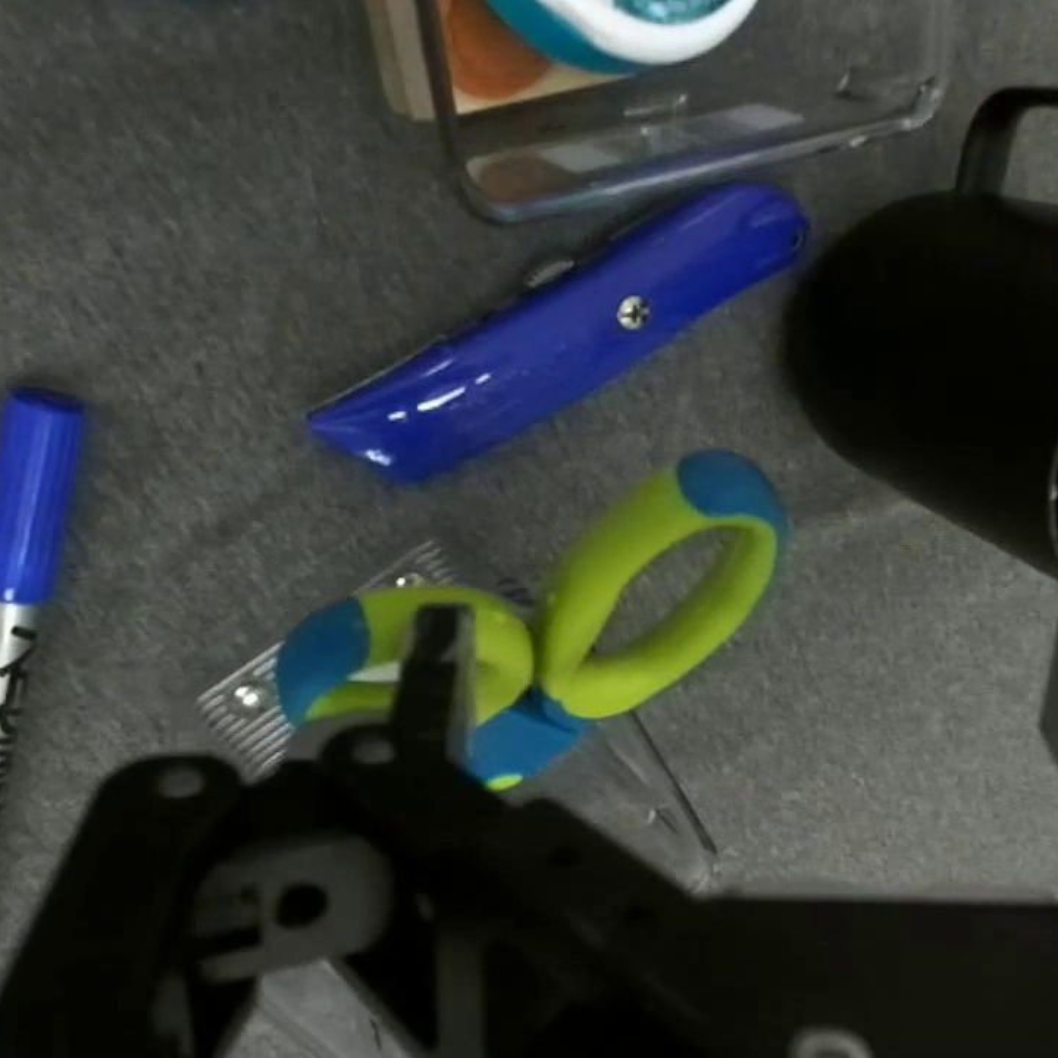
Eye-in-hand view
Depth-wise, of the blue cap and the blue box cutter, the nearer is the blue cap.
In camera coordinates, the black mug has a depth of 25 centimetres.
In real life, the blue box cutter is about 13 centimetres long.
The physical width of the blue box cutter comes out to 3 centimetres.
